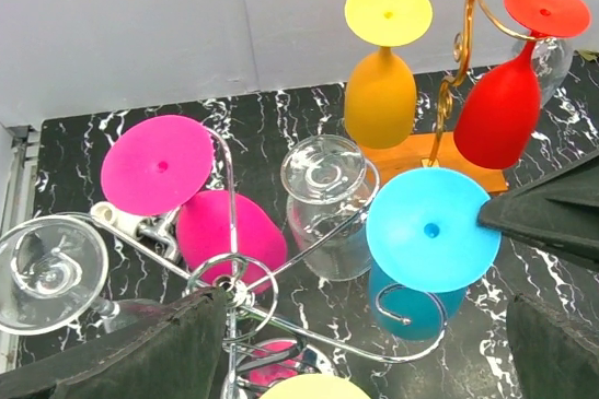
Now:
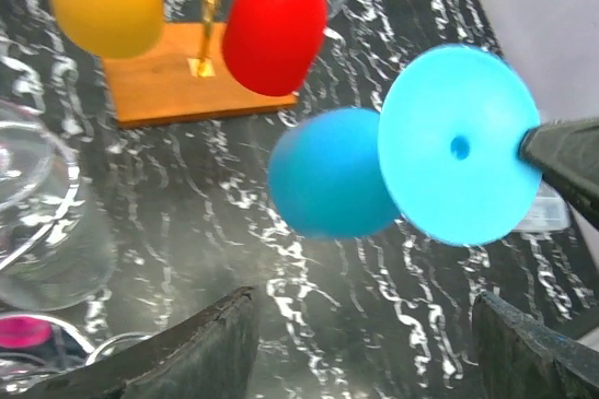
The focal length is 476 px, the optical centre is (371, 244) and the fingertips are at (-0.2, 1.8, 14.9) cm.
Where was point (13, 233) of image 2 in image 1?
[337, 218]
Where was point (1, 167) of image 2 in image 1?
[337, 178]
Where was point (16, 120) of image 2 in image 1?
[351, 151]
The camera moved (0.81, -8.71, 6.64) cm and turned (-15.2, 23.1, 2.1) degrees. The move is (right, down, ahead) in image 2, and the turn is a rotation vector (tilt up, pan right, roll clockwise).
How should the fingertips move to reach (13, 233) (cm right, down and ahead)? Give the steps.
Match in image 1: (337, 218)
Lens distortion: small
Corrected for the turn = (337, 218) rotated by (15.2, -23.1, -2.1) degrees = (113, 78)
Disparity in y = 78 - 233 = -155 px
Pixels from centre = 78 - 244 = -166 px
Depth = (focal length * move down - pixels from centre * move ahead) / disparity = (476 * (-8.71) - (-166) * 6.64) / (-155) = (-4145.96 - (-1102.24)) / (-155) = -3043.72 / (-155) = 19.6 cm
Right of the camera: about -15.0 cm
Down from the camera: about -0.4 cm
Offset = (right, down, depth) - fingertips = (-15.0, -0.4, 19.6) - (-0.2, 1.8, 14.9) = (-14.8, -2.2, 4.7) cm
Between the fingers? no
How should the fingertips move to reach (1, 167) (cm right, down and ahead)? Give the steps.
Match in image 1: (337, 178)
Lens distortion: small
Corrected for the turn = (337, 178) rotated by (15.2, -23.1, -2.1) degrees = (107, 27)
Disparity in y = 27 - 167 = -140 px
Pixels from centre = 27 - 244 = -217 px
Depth = (focal length * move down - pixels from centre * move ahead) / disparity = (476 * (-8.71) - (-217) * 6.64) / (-140) = (-4145.96 - (-1440.88)) / (-140) = -2705.08 / (-140) = 19.3 cm
Right of the camera: about -15.2 cm
Down from the camera: about -3.2 cm
Offset = (right, down, depth) - fingertips = (-15.2, -3.2, 19.3) - (-0.2, 1.8, 14.9) = (-15.0, -5.0, 4.4) cm
Between the fingers? no
